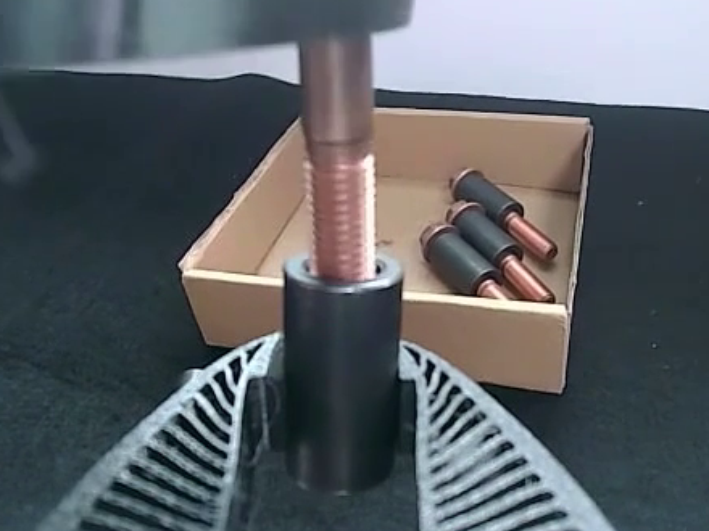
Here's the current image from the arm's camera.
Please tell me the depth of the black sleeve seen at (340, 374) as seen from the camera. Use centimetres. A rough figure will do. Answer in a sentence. The black sleeve seen at (340, 374) is at a depth of 11 centimetres.
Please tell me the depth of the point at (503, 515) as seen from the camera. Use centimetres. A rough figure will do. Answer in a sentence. The point at (503, 515) is at a depth of 9 centimetres.
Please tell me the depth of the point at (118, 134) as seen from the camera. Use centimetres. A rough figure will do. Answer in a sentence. The point at (118, 134) is at a depth of 51 centimetres.
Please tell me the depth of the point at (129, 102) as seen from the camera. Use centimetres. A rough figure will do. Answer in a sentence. The point at (129, 102) is at a depth of 55 centimetres.
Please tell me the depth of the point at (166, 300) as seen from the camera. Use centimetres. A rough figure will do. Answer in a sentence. The point at (166, 300) is at a depth of 36 centimetres.
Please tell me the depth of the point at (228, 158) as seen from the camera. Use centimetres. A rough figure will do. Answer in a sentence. The point at (228, 158) is at a depth of 46 centimetres.
